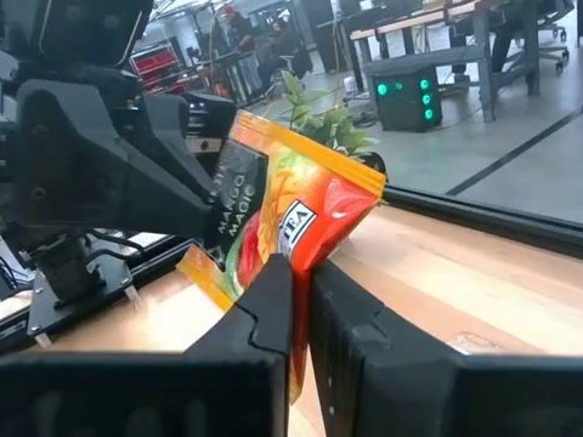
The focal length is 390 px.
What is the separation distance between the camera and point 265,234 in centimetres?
11.9

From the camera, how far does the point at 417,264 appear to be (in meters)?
0.377

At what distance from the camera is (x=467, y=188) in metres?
2.458

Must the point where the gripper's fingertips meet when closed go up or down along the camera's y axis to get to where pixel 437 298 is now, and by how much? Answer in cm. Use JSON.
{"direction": "down", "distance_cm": 4.6}

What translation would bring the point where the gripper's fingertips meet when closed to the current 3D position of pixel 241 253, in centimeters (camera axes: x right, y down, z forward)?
(-1.8, -0.7, 1.9)

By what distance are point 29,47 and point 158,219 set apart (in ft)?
0.346

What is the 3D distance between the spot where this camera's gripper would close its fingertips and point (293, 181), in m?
0.029

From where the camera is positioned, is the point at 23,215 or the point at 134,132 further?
the point at 134,132

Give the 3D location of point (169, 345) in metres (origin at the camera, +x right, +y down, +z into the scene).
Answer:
(-0.117, 0.121, 0.368)

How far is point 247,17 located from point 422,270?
4021 mm

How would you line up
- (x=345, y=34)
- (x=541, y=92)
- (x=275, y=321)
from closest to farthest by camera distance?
(x=275, y=321) → (x=541, y=92) → (x=345, y=34)

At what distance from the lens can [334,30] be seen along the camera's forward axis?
403.0cm

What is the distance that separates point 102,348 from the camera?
0.393 m

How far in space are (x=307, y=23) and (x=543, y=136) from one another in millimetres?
2388

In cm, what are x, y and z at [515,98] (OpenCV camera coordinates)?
(193.2, -103.7, 357.5)

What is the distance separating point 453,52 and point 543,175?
1691 millimetres

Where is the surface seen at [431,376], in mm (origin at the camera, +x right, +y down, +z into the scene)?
(15, 17, 43)

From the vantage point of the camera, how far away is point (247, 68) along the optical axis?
3.934 m

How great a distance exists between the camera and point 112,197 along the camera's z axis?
0.153m

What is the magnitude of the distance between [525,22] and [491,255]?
12.963 ft

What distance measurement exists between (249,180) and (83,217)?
7.9cm

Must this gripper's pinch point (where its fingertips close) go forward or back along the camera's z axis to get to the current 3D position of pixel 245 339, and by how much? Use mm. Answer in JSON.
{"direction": "back", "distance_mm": 46}

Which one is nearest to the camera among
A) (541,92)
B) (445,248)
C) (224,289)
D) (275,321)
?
(275,321)

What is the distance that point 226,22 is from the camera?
375.0 cm

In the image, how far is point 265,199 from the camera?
0.406 feet

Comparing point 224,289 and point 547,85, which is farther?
point 547,85

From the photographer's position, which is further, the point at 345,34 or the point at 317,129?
the point at 345,34
